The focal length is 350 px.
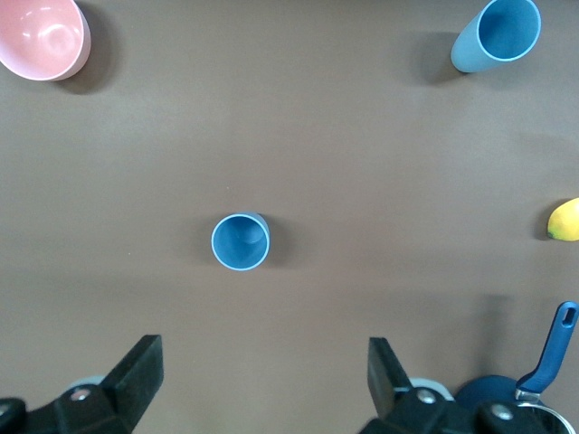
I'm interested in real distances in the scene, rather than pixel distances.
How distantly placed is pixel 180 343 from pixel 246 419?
0.606ft

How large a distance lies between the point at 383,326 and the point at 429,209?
0.699 ft

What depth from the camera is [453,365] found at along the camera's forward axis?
60.4 centimetres

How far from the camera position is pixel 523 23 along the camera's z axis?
0.450 m

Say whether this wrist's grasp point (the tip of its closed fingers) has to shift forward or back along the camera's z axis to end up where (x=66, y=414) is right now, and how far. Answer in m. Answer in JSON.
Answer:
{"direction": "back", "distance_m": 0.067}

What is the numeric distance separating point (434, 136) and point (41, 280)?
699 mm

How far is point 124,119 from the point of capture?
0.555 metres

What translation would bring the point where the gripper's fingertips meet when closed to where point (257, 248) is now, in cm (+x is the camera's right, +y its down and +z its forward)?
(-4.3, -1.3, 38.5)

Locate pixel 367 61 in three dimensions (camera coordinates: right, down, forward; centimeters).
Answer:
(11.7, -24.2, 53.5)

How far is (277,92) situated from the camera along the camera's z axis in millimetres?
544

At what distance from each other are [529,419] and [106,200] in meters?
0.612

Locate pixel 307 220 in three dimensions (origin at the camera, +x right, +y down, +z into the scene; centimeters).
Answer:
(2.5, 0.3, 57.2)

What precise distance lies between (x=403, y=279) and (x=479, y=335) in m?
0.167

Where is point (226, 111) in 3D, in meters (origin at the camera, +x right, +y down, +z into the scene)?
(-0.103, -0.168, 0.550)

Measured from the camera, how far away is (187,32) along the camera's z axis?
533 millimetres

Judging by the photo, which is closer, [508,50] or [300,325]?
[508,50]

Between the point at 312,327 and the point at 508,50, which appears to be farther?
the point at 312,327

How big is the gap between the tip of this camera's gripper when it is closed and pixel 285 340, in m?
0.465

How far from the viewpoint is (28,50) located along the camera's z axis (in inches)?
20.58

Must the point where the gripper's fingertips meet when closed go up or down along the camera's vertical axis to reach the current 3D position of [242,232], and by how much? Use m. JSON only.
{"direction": "up", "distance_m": 0.036}

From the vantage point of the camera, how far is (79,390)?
10.7 cm

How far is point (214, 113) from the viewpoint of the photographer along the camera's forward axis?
0.550 metres

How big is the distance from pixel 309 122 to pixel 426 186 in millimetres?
213

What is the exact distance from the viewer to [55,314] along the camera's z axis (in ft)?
1.986

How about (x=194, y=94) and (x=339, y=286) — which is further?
(x=339, y=286)
